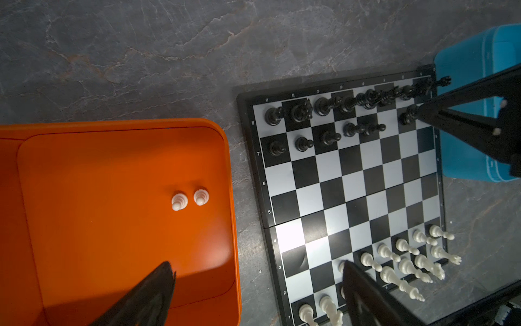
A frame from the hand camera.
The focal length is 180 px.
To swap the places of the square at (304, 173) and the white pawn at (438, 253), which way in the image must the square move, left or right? right
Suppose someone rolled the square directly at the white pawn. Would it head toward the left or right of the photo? right
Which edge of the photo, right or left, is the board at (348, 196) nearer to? right
